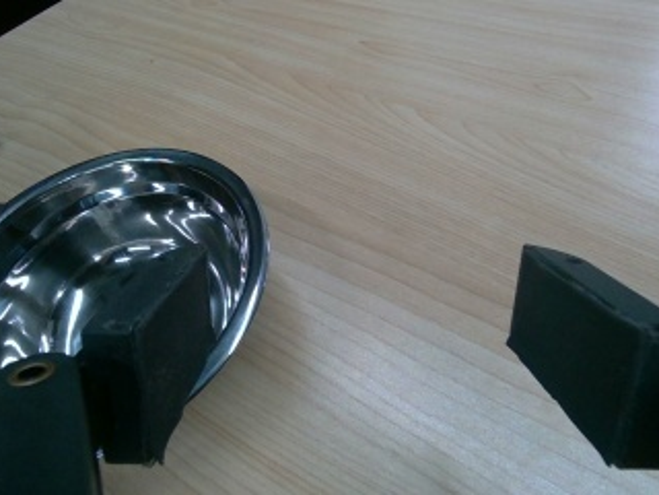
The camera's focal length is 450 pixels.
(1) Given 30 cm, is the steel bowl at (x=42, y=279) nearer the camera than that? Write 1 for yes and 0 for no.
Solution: 1
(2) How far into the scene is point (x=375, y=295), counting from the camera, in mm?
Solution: 199 mm
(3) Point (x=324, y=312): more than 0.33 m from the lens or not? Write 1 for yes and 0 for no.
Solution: 0
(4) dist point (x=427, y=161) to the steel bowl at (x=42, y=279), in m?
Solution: 0.199 m
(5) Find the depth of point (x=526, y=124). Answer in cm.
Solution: 25.3 cm
